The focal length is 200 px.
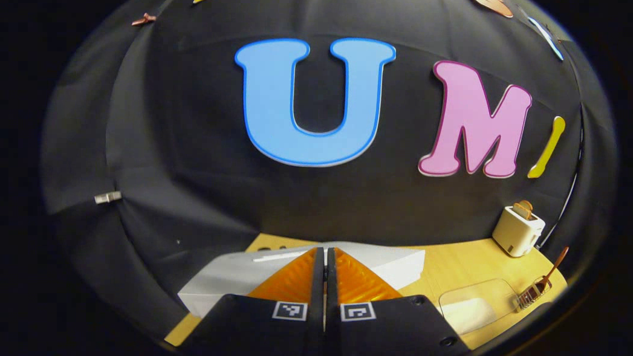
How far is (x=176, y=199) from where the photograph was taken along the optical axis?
1.712ft

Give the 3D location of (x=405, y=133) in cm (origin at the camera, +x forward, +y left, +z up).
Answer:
(36.9, -19.0, 10.5)

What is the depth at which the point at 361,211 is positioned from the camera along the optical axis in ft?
1.60

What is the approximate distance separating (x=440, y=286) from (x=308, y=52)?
724 mm

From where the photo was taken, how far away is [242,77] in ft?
1.15

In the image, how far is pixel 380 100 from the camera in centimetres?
34.3

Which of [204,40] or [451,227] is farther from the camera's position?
[451,227]

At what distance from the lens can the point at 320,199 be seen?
0.48 metres

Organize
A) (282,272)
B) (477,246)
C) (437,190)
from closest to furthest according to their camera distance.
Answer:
(282,272)
(437,190)
(477,246)

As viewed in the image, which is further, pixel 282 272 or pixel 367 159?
pixel 367 159

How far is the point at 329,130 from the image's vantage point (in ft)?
1.28

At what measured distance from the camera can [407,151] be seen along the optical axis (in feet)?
1.27

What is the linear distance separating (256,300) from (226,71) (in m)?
0.47

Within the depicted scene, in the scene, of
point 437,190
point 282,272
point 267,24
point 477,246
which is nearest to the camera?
point 282,272

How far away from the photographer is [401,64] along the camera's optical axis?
0.984ft

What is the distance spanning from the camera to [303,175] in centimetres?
44.9

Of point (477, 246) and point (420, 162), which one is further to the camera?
point (477, 246)

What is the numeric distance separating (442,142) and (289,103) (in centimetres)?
34.7

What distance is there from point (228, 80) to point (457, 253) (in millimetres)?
877

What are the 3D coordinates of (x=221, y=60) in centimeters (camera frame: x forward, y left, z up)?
(33.6, 23.1, 30.8)

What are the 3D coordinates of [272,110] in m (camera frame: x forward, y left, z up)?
(0.378, 0.095, 0.160)

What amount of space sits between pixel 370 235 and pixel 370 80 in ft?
1.53

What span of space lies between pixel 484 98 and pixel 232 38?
617 mm
